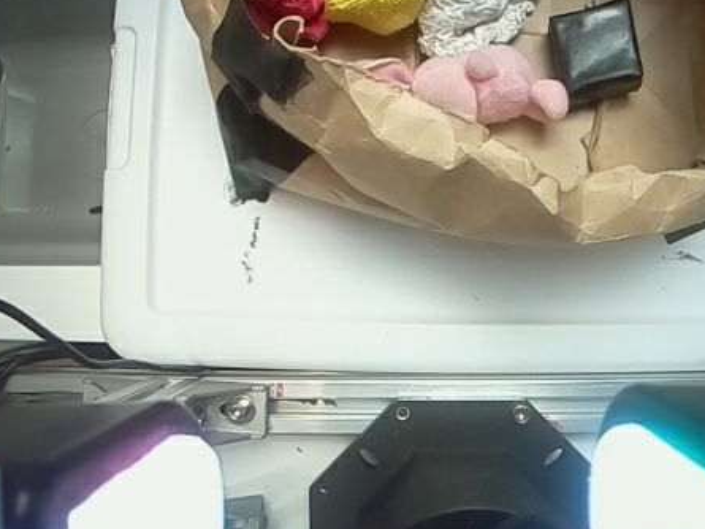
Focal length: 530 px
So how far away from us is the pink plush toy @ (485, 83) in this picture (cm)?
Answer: 24.6
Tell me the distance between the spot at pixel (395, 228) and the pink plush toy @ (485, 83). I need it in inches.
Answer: 3.4
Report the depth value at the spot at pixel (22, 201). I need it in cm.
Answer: 29.6
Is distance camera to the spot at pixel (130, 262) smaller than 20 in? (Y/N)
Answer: Y.
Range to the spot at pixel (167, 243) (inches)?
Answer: 11.1
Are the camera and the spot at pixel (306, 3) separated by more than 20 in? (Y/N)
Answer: N.
